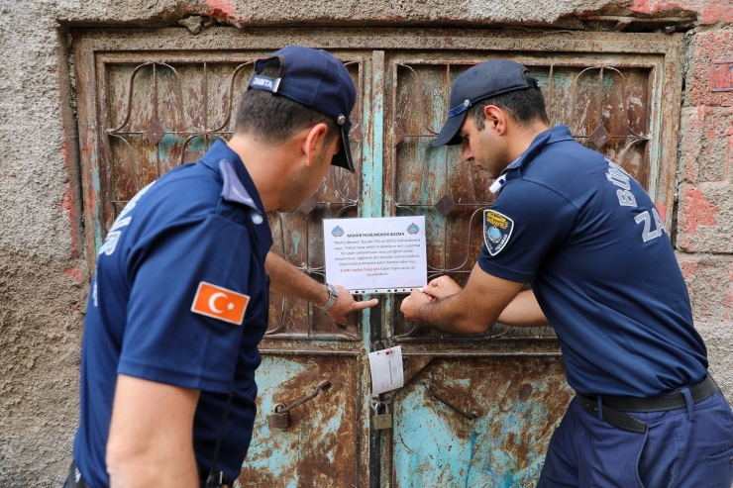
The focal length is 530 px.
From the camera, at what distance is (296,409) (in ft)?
7.79

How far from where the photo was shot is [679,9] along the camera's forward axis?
210cm

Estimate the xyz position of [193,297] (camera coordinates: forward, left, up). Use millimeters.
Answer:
(982, 320, -99)

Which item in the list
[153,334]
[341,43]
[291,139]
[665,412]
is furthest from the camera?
[341,43]

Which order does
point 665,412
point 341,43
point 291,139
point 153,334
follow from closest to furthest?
1. point 153,334
2. point 291,139
3. point 665,412
4. point 341,43

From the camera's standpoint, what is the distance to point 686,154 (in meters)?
2.17

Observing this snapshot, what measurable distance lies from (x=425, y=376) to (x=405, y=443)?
0.32 m

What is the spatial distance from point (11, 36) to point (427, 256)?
1915 mm

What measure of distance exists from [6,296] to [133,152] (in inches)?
31.9

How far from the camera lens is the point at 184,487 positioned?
100 cm

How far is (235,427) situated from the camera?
1.27 m

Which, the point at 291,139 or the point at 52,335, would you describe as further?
the point at 52,335

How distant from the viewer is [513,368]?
234 cm

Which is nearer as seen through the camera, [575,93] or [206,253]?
[206,253]

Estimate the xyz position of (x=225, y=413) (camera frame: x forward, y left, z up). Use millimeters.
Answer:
(1172, 312, -374)

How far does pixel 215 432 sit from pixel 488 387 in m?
1.47

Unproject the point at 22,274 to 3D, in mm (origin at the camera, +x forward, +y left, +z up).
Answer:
(2248, 1460, -130)

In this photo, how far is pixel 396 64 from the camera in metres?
2.18

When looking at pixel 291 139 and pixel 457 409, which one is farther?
pixel 457 409

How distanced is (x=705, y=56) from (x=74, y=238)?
2.70m

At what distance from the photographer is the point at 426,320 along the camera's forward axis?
2.04 m

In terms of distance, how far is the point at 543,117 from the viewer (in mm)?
1823

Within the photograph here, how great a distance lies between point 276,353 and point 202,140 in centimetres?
98
